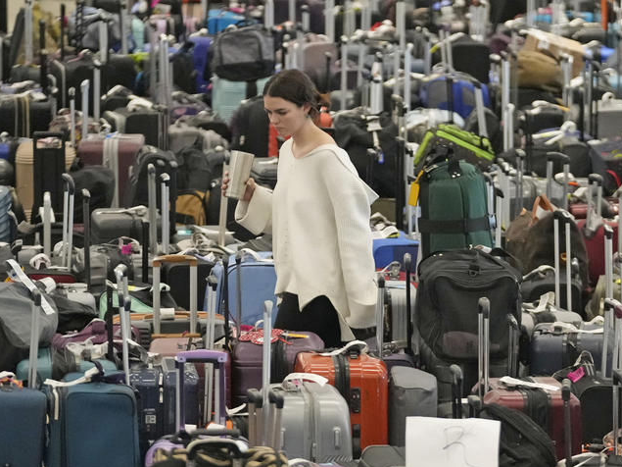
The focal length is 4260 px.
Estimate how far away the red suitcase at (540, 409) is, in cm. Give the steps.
Endpoints: (490, 379), (581, 449)
Actual span: about 39.1 cm
Span in pixels = sqrt((581 - 490)^2 + (449 - 379)^2) = 115 px
Distance from the camera = focal length * actual span / span in pixels = 4260 * 39.1 / 115 = 1448.4 cm
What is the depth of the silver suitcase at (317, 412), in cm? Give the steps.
Endpoints: (317, 375), (317, 463)
Actual span: about 28.9 cm
Span in pixels = 463 - 375 = 88 px
Distance from the camera = focal length * actual span / span in pixels = 4260 * 28.9 / 88 = 1399.0 cm
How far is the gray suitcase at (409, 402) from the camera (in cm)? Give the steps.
Endpoints: (400, 365), (400, 446)
Actual span: about 28.8 cm
Span in pixels = 446 - 365 = 81 px
Distance from the camera = focal length * actual span / span in pixels = 4260 * 28.8 / 81 = 1514.7 cm
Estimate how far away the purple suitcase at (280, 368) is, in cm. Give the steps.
Endpoints: (230, 396), (323, 345)
Actual span: about 38.8 cm
Span in pixels = sqrt((323 - 230)^2 + (396 - 345)^2) = 106 px
Distance from the camera = focal length * actual span / span in pixels = 4260 * 38.8 / 106 = 1559.3 cm
